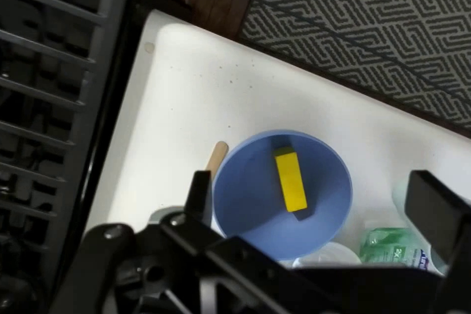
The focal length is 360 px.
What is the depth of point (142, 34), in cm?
43.1
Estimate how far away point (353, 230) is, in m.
0.531
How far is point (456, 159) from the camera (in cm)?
50.7
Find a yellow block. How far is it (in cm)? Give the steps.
Location: (290, 179)
Opposite edges: (283, 147), (297, 210)
Size in pixels = sqrt((297 - 283)**2 + (210 - 147)**2) = 65 px
Real size ~ 8.6 cm
Depth = focal length * real size / size in pixels = 360 * 8.6 / 65 = 47.6 cm
